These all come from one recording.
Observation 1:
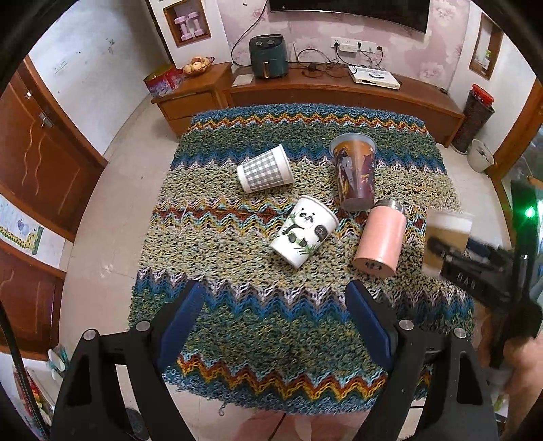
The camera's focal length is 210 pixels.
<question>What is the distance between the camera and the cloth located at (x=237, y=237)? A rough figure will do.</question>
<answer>0.35 m.</answer>
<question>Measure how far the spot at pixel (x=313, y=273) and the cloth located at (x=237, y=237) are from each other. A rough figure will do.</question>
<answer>0.14 m.</answer>
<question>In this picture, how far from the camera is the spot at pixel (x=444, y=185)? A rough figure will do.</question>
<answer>0.33 m.</answer>
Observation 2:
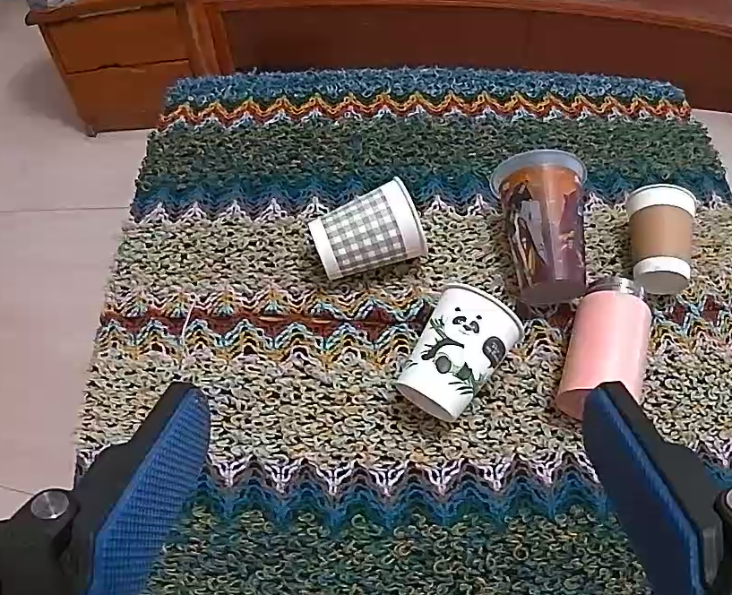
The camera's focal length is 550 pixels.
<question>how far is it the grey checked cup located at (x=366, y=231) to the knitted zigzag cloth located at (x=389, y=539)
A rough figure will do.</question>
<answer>0.24 m.</answer>
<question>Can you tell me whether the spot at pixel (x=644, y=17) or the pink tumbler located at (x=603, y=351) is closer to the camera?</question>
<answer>The pink tumbler located at (x=603, y=351).</answer>
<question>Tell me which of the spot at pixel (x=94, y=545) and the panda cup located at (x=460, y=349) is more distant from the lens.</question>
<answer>The panda cup located at (x=460, y=349).</answer>
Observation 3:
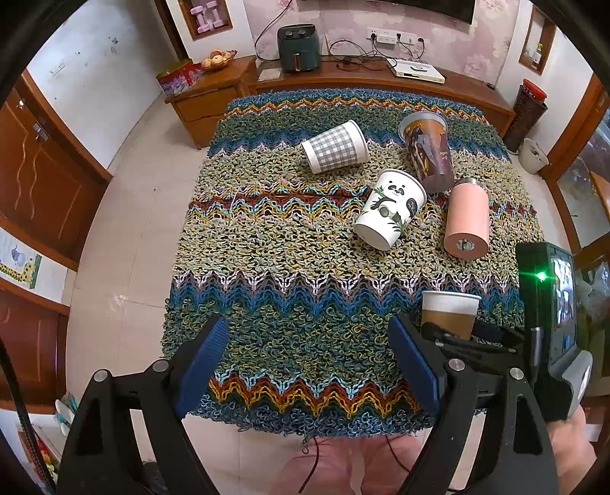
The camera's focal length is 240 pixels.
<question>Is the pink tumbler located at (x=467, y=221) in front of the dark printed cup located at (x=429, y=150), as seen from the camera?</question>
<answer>Yes.</answer>
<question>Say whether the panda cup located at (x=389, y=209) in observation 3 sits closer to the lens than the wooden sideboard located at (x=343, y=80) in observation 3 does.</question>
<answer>Yes.</answer>
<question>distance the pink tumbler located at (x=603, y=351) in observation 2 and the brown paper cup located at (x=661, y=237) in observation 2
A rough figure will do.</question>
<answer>0.13 m.</answer>
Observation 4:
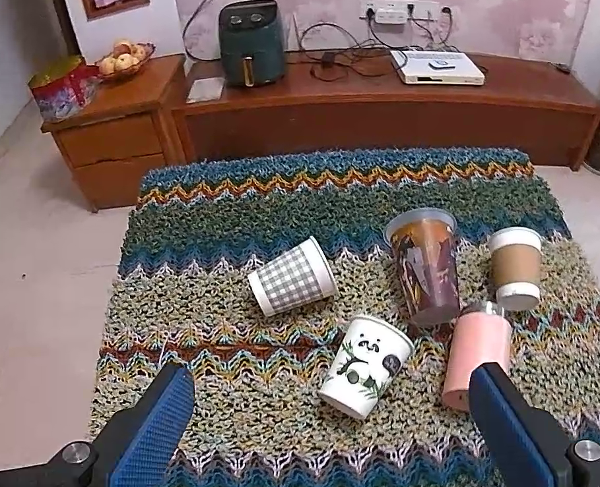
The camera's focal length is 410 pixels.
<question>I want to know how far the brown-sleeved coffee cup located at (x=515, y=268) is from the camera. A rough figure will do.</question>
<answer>0.42 m.</answer>
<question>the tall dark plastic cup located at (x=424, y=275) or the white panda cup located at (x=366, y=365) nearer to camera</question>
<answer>The white panda cup.</answer>
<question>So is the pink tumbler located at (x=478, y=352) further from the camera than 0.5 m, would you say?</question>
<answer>No.</answer>
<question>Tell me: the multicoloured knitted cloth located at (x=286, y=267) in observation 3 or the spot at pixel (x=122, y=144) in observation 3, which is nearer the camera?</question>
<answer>The multicoloured knitted cloth located at (x=286, y=267) in observation 3.</answer>
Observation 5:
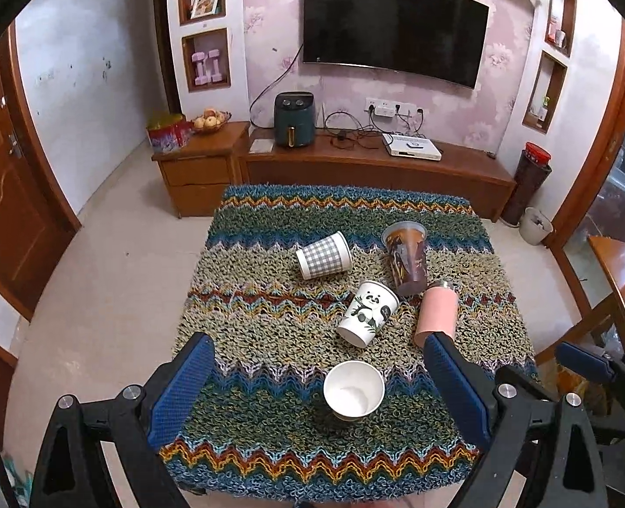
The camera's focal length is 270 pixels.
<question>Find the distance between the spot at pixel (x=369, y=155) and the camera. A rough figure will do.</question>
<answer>1.41 m.</answer>
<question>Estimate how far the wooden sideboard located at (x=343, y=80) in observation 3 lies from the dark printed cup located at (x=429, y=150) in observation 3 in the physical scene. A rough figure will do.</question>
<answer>1.08 m.</answer>
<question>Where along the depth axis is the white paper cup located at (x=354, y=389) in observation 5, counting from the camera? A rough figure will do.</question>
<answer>0.30 m.</answer>
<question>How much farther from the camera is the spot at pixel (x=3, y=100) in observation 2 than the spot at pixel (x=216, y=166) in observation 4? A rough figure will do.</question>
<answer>1.00 m.</answer>
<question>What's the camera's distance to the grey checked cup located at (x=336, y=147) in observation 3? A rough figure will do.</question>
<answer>0.30 m.</answer>
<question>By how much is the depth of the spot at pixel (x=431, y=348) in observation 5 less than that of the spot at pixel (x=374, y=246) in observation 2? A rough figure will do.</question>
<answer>0.34 m.</answer>
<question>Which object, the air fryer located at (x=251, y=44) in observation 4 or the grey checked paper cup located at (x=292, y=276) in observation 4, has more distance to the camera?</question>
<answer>The air fryer.</answer>
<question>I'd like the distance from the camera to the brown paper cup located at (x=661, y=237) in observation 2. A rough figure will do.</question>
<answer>0.43 m.</answer>
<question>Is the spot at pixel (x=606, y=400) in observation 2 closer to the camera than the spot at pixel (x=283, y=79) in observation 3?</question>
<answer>Yes.</answer>
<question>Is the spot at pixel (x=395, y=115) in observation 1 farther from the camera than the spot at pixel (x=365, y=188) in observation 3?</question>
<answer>Yes.</answer>
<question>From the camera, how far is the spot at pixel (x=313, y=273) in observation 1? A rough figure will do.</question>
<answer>0.31 m.</answer>
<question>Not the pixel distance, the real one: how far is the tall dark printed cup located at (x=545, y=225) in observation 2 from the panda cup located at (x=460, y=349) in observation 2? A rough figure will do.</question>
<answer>0.13 m.</answer>
